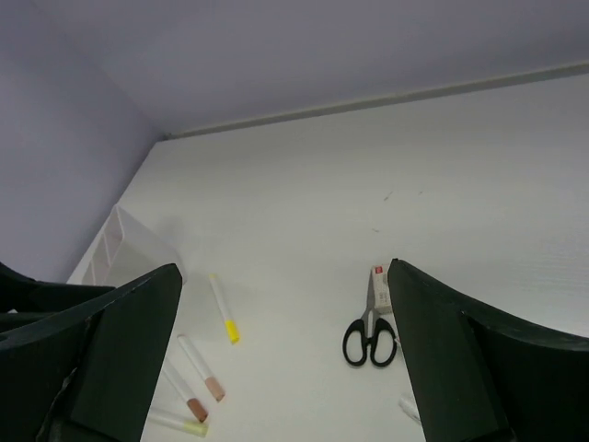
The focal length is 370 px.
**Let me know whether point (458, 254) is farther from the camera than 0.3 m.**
yes

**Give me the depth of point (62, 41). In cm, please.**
75.2 cm

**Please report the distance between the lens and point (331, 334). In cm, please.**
41.5 cm

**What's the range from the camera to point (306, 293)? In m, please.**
0.462 m

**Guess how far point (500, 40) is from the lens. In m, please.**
0.501 m

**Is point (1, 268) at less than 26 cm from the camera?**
no

